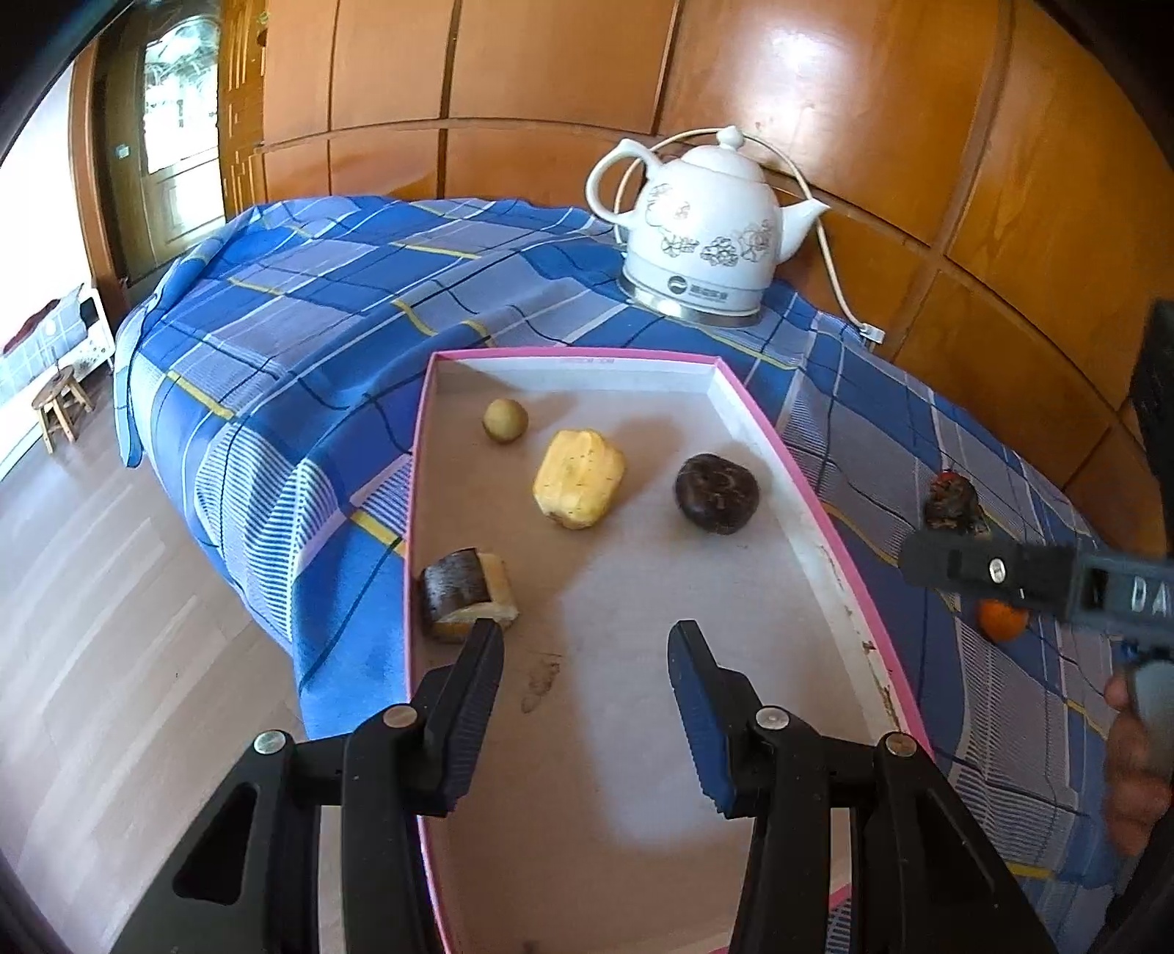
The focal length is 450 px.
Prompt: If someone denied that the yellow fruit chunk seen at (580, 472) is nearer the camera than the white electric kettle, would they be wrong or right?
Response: Wrong

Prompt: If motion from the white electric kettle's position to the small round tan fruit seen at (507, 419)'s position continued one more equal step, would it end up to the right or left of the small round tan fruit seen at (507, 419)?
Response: Left

